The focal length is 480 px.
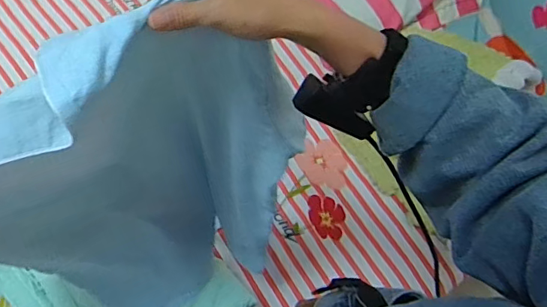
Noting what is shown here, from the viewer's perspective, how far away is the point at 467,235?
15.25 inches

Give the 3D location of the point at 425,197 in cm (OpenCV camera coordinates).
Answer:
(13.9, 4.0, 45.2)

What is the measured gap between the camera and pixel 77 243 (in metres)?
0.62

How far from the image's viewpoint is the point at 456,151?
1.217ft

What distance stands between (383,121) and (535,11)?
81.3cm

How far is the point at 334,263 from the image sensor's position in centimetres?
100.9

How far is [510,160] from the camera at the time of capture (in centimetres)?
35.4

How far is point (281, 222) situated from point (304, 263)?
0.305 feet

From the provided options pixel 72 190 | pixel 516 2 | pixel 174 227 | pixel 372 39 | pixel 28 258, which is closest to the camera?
pixel 372 39

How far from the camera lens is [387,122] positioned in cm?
37.5

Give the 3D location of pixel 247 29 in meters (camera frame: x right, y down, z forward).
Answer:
(-0.019, -0.090, 0.340)

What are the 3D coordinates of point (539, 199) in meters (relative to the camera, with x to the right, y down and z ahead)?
(0.165, 0.028, 0.308)

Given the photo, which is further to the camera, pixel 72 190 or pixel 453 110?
pixel 72 190

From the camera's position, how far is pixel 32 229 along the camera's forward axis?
19.45 inches

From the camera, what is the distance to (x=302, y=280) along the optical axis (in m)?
0.99

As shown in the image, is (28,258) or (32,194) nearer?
(32,194)

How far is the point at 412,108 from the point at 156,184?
338mm

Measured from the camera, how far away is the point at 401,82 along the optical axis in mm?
349

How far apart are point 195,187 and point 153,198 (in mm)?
65

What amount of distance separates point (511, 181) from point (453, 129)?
5.3cm

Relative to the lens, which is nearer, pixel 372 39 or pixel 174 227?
pixel 372 39

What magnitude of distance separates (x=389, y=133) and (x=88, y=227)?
400 millimetres

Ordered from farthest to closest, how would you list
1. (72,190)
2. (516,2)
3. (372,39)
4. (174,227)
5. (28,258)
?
(516,2), (174,227), (28,258), (72,190), (372,39)
